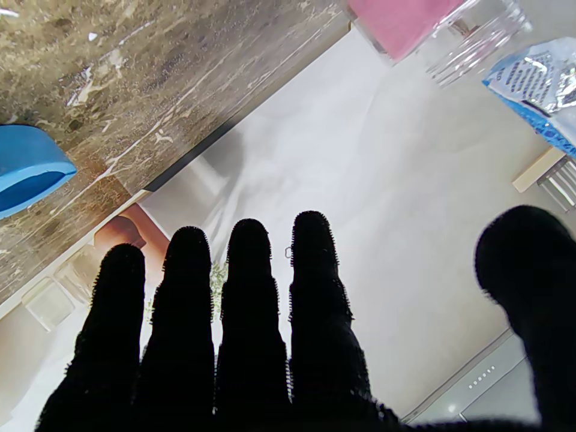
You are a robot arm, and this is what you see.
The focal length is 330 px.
Prompt: I'm checking: the bottle at <408, 21> further than 3.9 inches from the camera? Write 1 for yes and 0 for no.
Response: 1

Prompt: How far off is the bag at <564, 90> from whoever took this picture (inches)? Round it. Just the number.
Response: 7

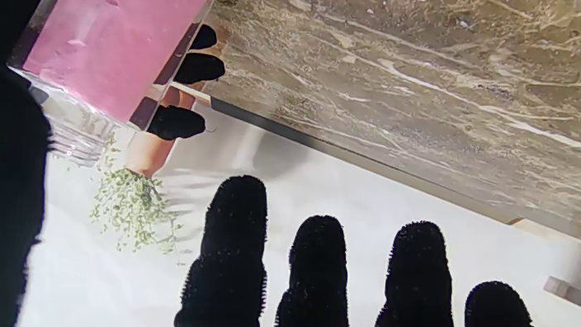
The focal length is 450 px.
Prompt: I'm checking: the bottle at <118, 17> further than 6 inches from the camera? Write 1 for yes and 0 for no.
Response: 1

Prompt: How far off is the marble bench at <486, 45> from whoever took this picture (inches)? Round it. Just the number.
Response: 8

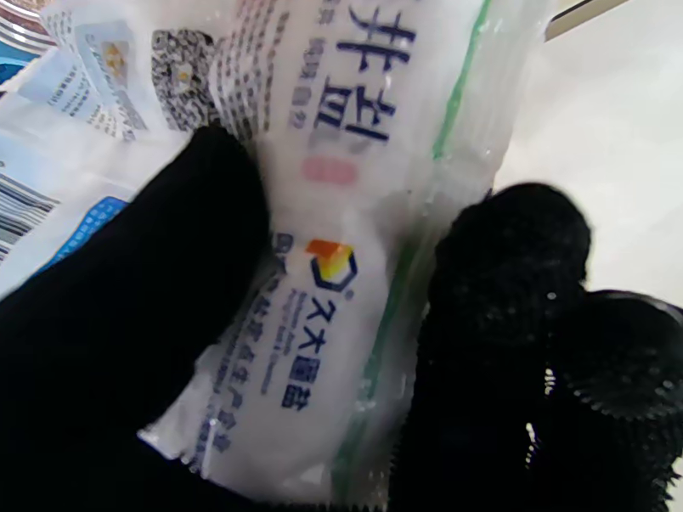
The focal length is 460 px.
Prompt: I'm checking: the spot at <524, 124> further than 10 inches from the camera? Write 1 for yes and 0 for no.
Response: 1

Prompt: How far off is the spot at <582, 19> from whoever took this picture (inches)? Round it. Just the number.
Response: 18

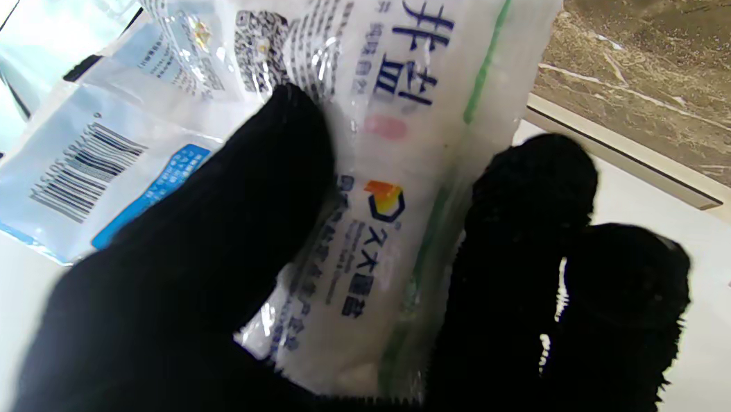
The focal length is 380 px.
Prompt: I'm checking: the bag at <397, 165> further than 7.5 inches from the camera? Write 1 for yes and 0 for no.
Response: 0

Prompt: How far off is the spot at <354, 306> from whoever took this picture (inches)? Round it. Just the number.
Response: 3

